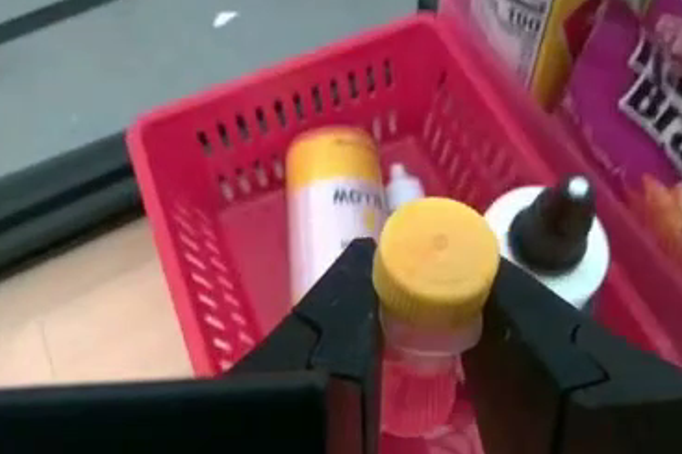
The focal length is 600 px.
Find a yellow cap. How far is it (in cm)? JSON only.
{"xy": [436, 251], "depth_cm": 7.9}
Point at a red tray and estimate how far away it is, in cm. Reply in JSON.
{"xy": [393, 82], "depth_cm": 22.1}
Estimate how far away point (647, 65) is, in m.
0.151
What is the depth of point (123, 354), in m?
0.208
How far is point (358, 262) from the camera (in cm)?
9.4
